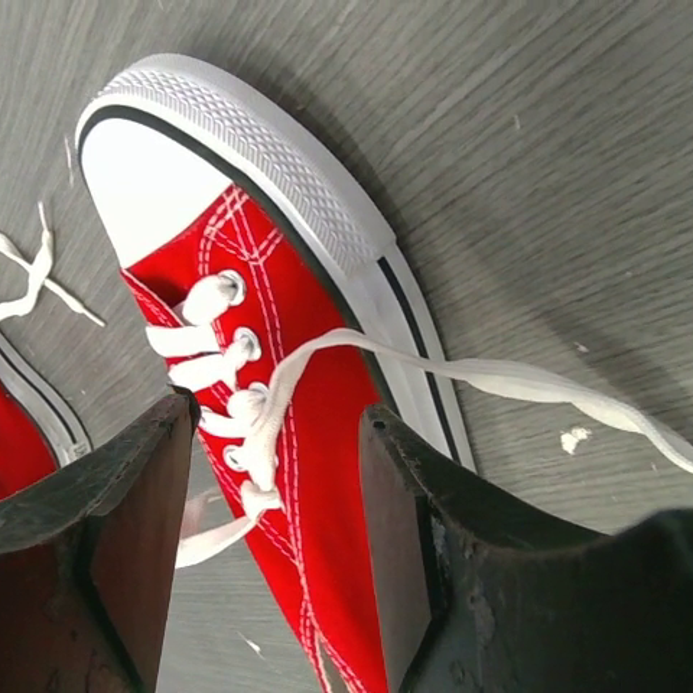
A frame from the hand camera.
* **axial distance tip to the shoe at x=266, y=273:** 3.8 cm
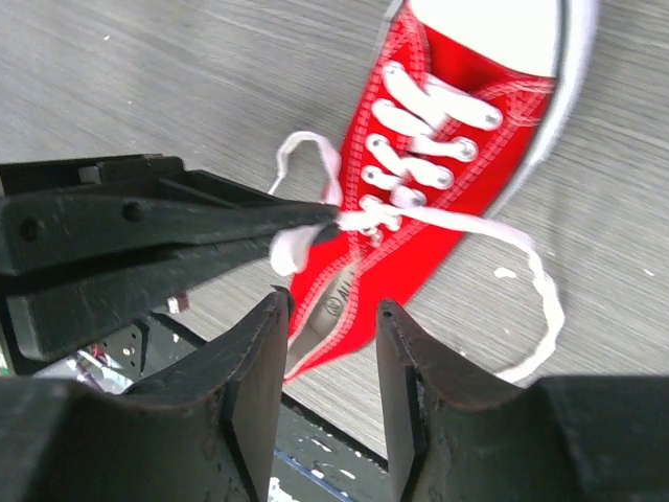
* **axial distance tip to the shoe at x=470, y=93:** 8.9 cm
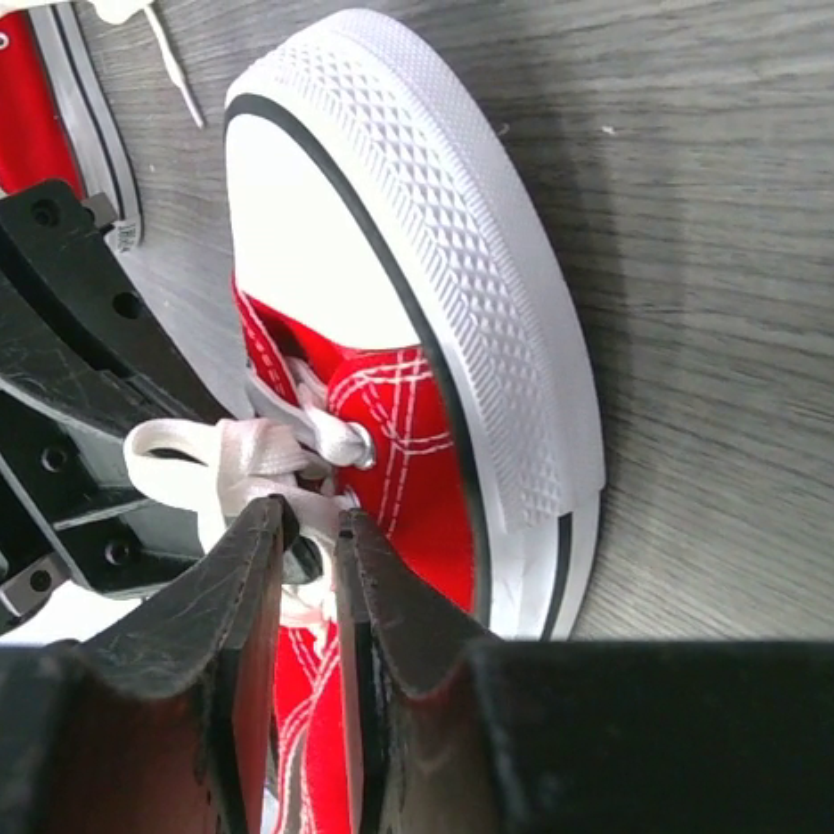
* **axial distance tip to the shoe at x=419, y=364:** 0.9 cm
